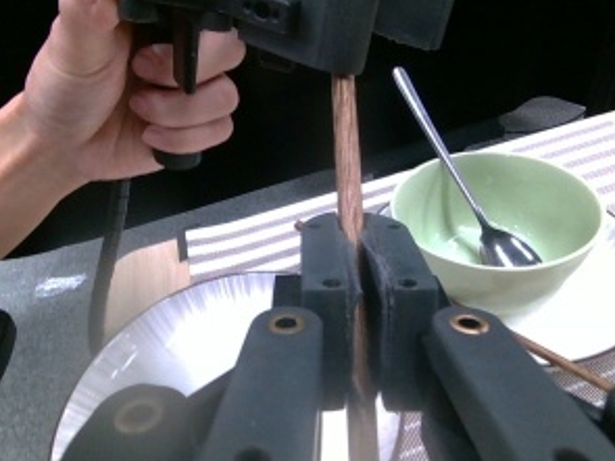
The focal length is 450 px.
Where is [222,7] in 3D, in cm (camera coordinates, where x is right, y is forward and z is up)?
(-2.5, 13.3, 6.6)

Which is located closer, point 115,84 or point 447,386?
point 447,386

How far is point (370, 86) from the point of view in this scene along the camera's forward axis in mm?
1368

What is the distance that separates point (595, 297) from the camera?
29.3cm

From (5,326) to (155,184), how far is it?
106.5 centimetres

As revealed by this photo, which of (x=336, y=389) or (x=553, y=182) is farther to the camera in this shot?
(x=553, y=182)

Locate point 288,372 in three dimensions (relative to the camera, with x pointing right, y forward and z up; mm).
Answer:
(-2, 60, -19)

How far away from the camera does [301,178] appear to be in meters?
1.484

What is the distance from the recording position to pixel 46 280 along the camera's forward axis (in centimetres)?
143.7

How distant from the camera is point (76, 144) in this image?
0.230m

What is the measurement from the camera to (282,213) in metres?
0.427

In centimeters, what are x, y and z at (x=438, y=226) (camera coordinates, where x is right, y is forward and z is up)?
(9.7, 33.5, 0.3)

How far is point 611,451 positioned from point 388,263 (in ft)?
0.147

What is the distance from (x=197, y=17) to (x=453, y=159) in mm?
227

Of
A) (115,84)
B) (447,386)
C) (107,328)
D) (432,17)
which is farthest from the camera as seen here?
(107,328)

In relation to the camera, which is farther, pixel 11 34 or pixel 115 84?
pixel 11 34

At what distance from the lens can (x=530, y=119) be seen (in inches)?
61.16

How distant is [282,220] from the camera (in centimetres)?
41.9

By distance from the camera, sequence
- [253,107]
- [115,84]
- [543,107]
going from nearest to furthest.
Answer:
[115,84], [253,107], [543,107]

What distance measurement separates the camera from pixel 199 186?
1400mm

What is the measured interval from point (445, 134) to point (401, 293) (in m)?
1.585

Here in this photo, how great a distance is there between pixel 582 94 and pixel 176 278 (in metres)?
1.575

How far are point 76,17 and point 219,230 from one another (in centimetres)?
26.4
